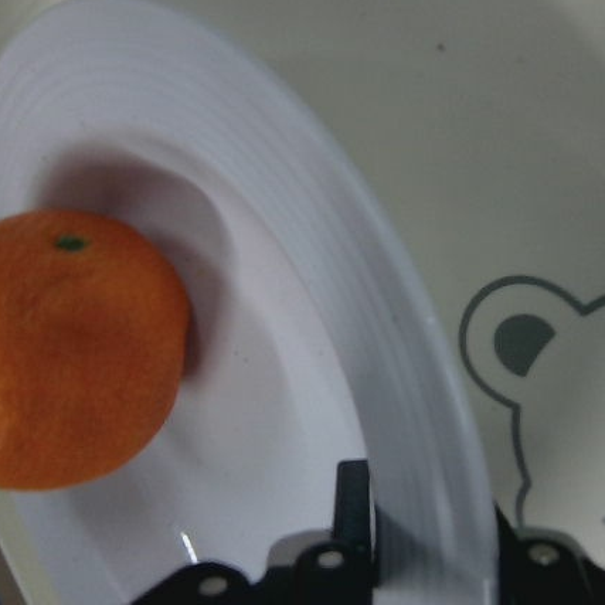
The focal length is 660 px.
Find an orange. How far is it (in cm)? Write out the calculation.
Pixel: (54, 313)
Opposite edges: (36, 489), (64, 210)
Span in the image = √((64 - 36)² + (489 - 210)²) = 280 px
Real span ≈ 6.8 cm
Distance from the camera = focal length · real span / span in the image = 660 · 6.8 / 280 = 16.0 cm
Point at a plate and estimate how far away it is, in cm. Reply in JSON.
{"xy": [123, 112], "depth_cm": 14.1}
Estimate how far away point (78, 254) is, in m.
0.162
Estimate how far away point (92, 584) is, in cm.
21.0
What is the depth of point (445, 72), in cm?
15.8
